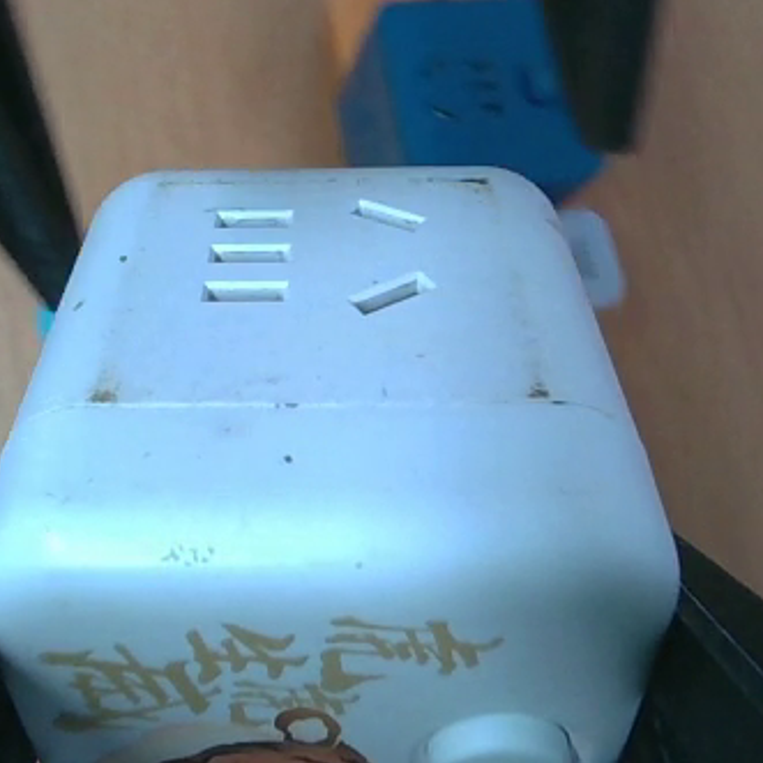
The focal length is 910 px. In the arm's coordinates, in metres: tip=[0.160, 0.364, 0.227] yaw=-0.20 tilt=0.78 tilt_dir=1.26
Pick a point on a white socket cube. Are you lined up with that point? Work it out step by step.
White socket cube: at (319, 395)
Where the gripper would land if lowered vertically: (322, 570)
Gap right in the image ≈ -0.003 m
Gap up in the image ≈ 0.015 m
Image right, in the arm's axes = (cos(yaw), sin(yaw)) = (cos(-0.20), sin(-0.20)) = (0.980, -0.199)
Image up, in the arm's axes = (-sin(yaw), cos(yaw)) = (0.199, 0.980)
Move = gap right × image right + gap up × image up = -0.003 × (0.980, -0.199) + 0.015 × (0.199, 0.980) = (0.000, 0.015) m
New position = tip + move = (0.160, 0.364) + (0.000, 0.015) = (0.160, 0.379) m
Length of the move = √(0.000² + 0.015²) = 0.015 m
Lined up (within 0.02 m)? 0.015 < 0.02, so yes
